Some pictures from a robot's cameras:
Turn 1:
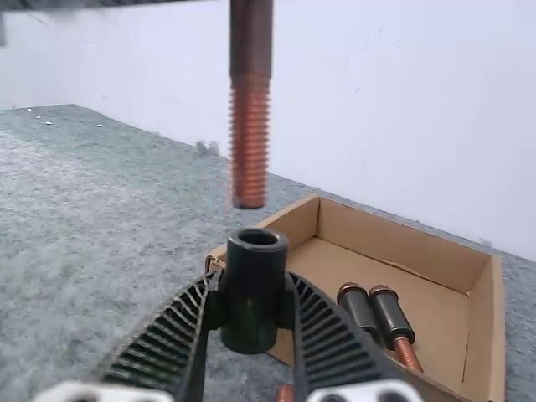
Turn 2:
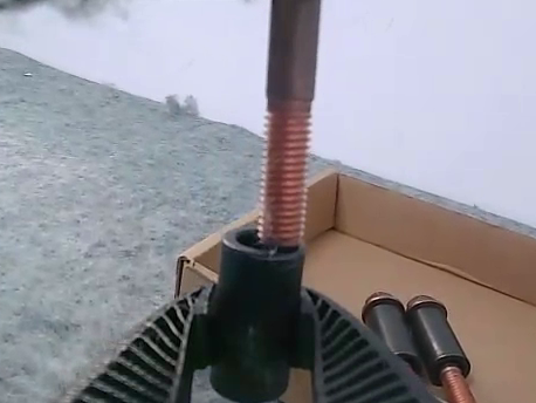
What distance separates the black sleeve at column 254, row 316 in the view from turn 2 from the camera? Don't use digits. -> one hundred thirteen millimetres
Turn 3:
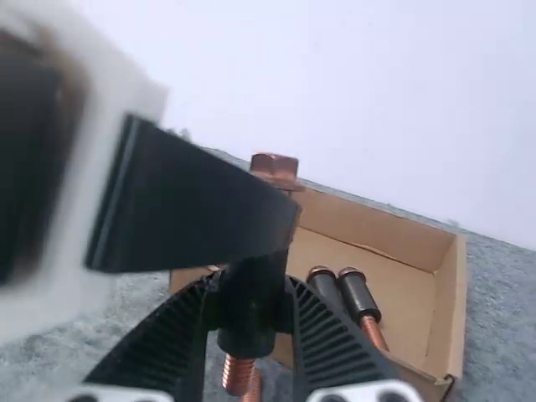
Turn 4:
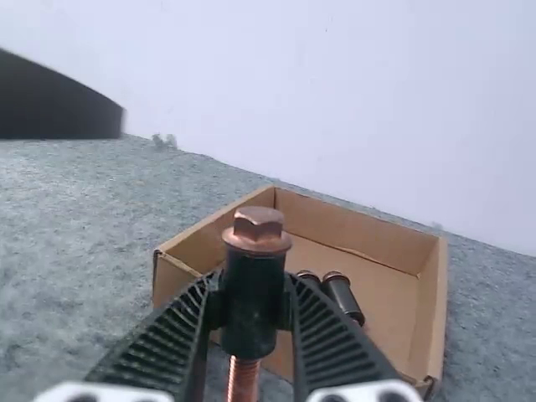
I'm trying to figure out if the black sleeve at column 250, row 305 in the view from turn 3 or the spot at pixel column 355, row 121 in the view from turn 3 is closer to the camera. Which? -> the black sleeve at column 250, row 305 in the view from turn 3
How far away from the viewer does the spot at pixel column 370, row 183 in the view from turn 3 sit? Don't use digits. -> five hundred sixty-seven millimetres
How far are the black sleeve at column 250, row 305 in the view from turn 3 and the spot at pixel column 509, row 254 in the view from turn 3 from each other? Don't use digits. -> four hundred eight millimetres
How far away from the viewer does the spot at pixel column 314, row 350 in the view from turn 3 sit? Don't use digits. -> eighty-nine millimetres
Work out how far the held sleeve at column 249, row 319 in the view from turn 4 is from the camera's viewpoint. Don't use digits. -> one hundred eighteen millimetres
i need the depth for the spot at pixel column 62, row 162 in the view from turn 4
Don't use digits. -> five hundred five millimetres
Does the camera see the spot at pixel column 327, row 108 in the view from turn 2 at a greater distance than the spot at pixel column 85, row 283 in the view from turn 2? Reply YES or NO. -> YES
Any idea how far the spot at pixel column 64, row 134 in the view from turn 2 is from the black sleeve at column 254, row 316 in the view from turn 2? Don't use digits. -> four hundred sixty-nine millimetres
